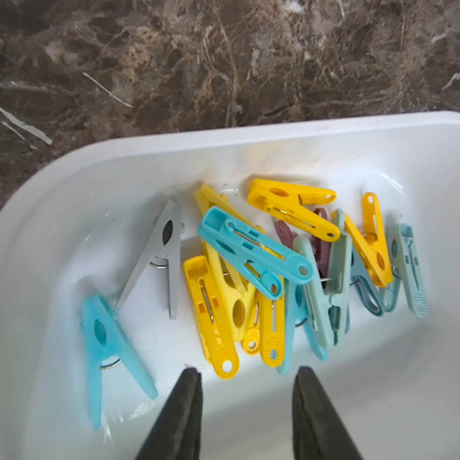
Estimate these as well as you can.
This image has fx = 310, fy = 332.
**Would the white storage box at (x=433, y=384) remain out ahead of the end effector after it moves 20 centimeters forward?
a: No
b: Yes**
a

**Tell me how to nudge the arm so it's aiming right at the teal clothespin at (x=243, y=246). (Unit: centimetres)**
left 0.1 centimeters; up 0.9 centimeters

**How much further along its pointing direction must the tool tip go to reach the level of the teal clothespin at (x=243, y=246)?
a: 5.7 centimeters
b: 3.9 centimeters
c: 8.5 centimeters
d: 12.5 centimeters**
a

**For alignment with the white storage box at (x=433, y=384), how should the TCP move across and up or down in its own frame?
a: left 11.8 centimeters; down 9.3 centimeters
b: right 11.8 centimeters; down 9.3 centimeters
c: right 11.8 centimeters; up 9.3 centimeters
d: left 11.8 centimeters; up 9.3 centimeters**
b

